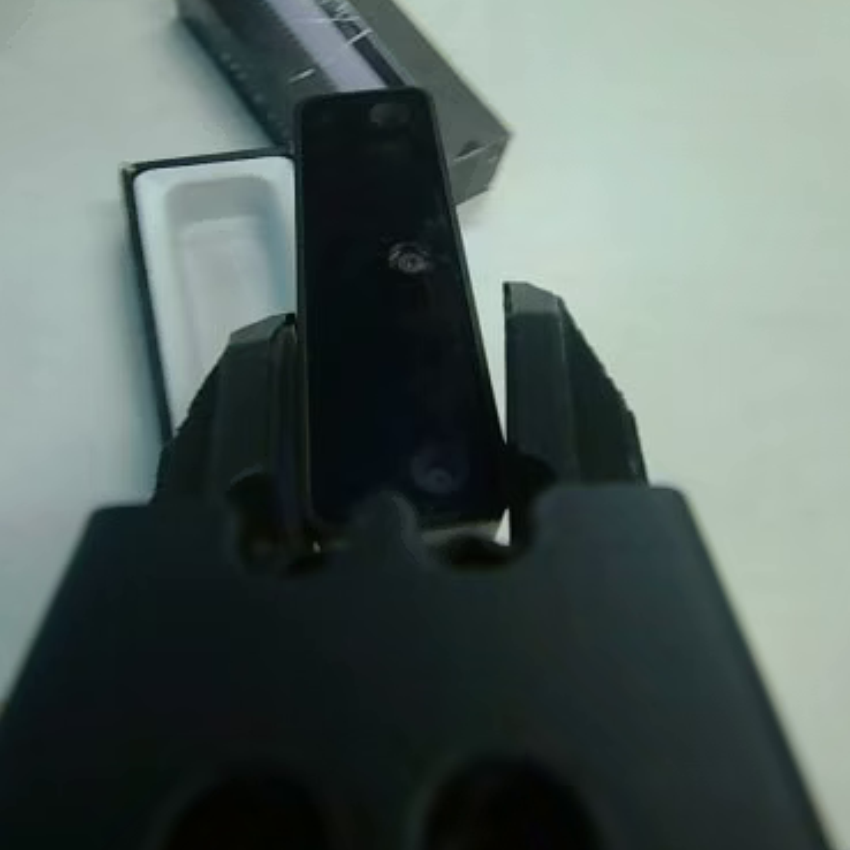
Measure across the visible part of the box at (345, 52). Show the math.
True size: about 5.6 cm
Opposite edges: (263, 125), (397, 8)
Apparent size = sqrt((397 - 263)^2 + (125 - 8)^2) = 178 px
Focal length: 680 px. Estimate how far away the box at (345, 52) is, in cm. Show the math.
Depth = focal length * true size / apparent size = 680 * 5.6 / 178 = 21.4 cm
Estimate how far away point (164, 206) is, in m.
0.179
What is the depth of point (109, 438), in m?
0.173
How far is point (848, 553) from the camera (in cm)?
18.9
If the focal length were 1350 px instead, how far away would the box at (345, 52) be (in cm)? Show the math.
Depth = focal length * true size / apparent size = 1350 * 5.6 / 178 = 42.5 cm
